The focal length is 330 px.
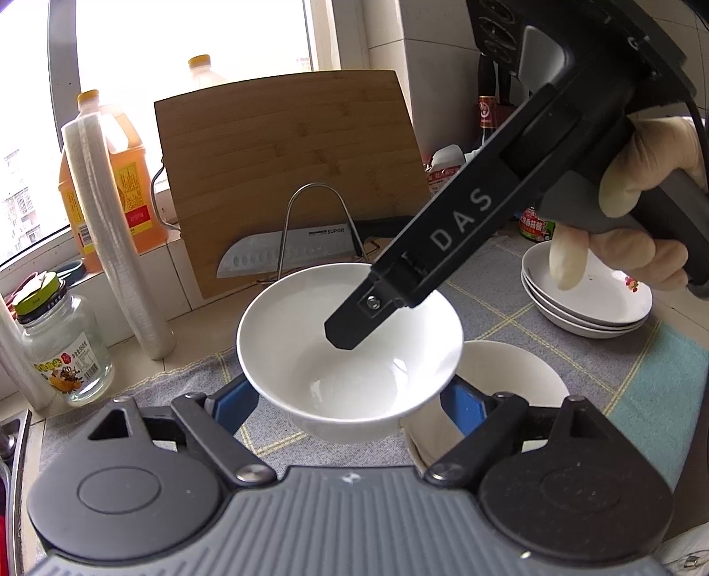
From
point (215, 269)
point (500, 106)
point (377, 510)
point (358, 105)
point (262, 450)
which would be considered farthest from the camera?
point (500, 106)

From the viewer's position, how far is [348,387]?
0.17m

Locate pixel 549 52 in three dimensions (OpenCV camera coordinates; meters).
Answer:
(0.069, -0.085, 0.075)

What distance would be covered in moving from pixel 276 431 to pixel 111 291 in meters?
0.31

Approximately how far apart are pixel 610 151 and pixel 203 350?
410 millimetres

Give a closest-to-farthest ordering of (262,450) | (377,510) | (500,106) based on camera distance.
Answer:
(377,510)
(262,450)
(500,106)

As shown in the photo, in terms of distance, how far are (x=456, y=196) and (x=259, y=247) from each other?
32.1 centimetres

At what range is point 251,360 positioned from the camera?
0.14 meters

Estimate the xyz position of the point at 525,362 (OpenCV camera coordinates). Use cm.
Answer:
(12.3, 4.6, 20.9)

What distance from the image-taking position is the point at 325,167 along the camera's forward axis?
0.40 metres

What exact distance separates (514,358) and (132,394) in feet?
1.25

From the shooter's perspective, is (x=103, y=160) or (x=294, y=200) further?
(x=294, y=200)

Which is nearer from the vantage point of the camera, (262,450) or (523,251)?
(262,450)

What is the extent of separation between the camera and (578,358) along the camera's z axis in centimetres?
28.2

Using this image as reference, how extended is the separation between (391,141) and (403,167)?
0.141 feet

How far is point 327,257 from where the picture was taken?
1.361ft

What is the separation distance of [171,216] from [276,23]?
43.2cm

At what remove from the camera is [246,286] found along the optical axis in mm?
479

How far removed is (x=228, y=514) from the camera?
4.7 centimetres

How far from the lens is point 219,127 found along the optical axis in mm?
334

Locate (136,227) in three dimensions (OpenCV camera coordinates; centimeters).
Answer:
(-28.4, -9.1, 36.2)

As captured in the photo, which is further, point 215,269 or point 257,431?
point 215,269

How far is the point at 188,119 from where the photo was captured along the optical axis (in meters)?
0.31
